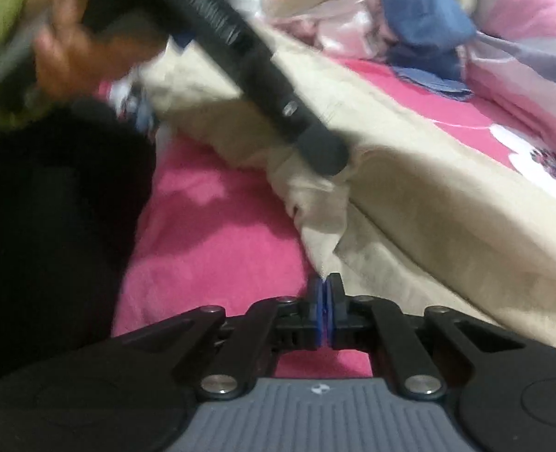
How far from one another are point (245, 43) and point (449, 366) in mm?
131

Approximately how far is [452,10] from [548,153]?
273 millimetres

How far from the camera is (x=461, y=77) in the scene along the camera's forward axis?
1.601ft

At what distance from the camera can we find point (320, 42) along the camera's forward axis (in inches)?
18.58

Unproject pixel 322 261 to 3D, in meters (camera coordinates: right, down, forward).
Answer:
(0.021, 0.017, 0.168)

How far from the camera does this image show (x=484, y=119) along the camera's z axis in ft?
1.408

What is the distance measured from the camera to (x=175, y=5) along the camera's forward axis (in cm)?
11.3

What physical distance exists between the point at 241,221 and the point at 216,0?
0.124 m

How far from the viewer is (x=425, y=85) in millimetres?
467

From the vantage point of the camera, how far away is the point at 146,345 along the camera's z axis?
7.6cm

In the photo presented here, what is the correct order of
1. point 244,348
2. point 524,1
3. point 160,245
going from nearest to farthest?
point 244,348, point 160,245, point 524,1

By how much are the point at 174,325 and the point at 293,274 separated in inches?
4.06

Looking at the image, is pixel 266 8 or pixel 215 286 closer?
pixel 215 286

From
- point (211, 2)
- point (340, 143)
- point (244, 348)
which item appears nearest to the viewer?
point (244, 348)

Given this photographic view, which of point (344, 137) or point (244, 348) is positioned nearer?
point (244, 348)

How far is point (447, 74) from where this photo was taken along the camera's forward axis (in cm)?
48.8

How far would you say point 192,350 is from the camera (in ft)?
0.245

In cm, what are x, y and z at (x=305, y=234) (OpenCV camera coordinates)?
(1.4, 0.5, 18.2)

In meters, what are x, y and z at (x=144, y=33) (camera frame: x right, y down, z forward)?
(-0.065, -0.087, 0.136)

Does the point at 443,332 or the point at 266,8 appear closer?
the point at 443,332

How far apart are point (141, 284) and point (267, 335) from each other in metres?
0.119

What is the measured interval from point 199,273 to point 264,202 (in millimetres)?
64

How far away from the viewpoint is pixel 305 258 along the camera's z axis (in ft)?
0.604
